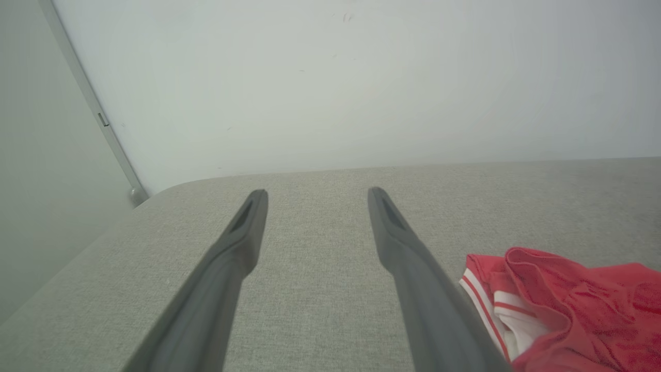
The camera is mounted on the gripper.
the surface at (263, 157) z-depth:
676 mm
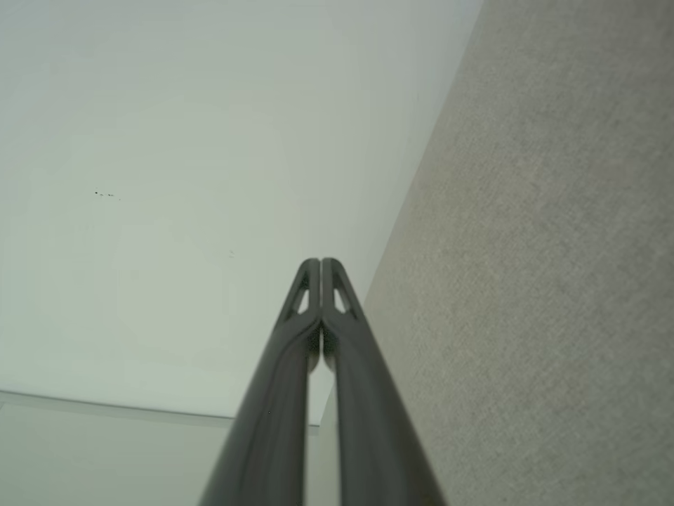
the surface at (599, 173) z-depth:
167 mm
